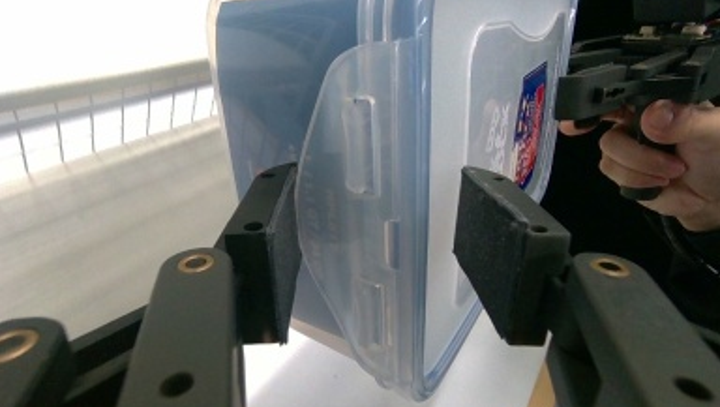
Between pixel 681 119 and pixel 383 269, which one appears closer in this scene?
pixel 383 269

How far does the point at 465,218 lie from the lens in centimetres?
11.1

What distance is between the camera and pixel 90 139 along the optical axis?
0.35 meters

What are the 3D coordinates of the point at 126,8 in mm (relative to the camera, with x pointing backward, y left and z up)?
(-407, 236, 198)

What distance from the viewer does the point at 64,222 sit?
0.948 feet

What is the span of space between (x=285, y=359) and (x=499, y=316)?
25.0 cm

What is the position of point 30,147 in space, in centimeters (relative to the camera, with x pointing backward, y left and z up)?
(-32.2, 26.6, 4.6)

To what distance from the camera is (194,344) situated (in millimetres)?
56

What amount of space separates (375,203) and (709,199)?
0.27 metres

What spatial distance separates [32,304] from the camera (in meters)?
0.24

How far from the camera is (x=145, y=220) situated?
31.7 cm

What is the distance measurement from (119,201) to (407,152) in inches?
11.63

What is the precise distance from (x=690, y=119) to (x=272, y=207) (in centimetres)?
24.5

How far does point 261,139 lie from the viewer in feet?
0.48

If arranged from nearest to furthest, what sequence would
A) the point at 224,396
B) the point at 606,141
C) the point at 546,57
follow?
1. the point at 224,396
2. the point at 546,57
3. the point at 606,141

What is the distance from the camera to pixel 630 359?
5.3cm

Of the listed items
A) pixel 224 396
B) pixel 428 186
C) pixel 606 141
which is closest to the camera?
pixel 224 396

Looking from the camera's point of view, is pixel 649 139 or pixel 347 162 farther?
pixel 649 139

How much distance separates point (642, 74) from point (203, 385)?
9.63 inches

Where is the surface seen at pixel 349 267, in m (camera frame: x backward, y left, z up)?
(-0.133, 0.003, -0.021)

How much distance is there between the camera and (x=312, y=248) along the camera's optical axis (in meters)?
0.14

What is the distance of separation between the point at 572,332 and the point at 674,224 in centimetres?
31.1
